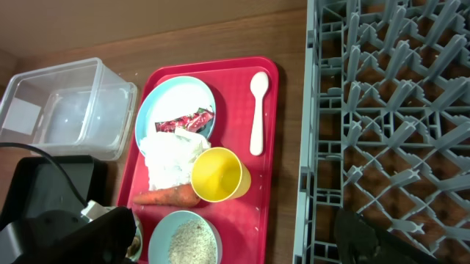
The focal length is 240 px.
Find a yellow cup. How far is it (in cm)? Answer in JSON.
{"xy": [221, 178], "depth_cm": 39.5}
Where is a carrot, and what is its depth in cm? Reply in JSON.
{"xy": [180, 196], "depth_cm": 38.8}
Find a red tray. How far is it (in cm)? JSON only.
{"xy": [237, 215], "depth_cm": 38.2}
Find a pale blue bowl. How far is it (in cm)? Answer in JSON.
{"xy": [173, 84], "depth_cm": 50.5}
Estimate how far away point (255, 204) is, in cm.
37.8
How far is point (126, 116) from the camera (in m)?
0.53
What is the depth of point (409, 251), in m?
0.06
